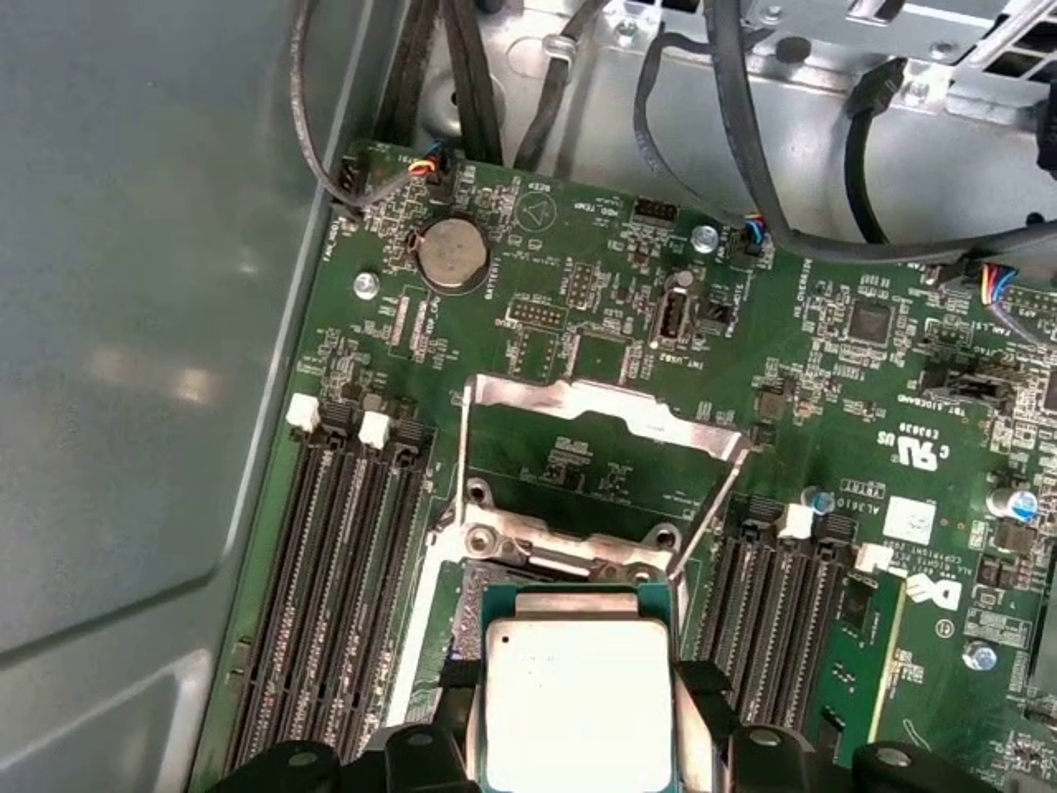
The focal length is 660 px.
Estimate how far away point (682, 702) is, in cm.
13.2
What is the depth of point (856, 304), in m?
0.188
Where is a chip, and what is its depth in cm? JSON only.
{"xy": [871, 318], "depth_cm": 18.8}
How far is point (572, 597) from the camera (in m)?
0.152
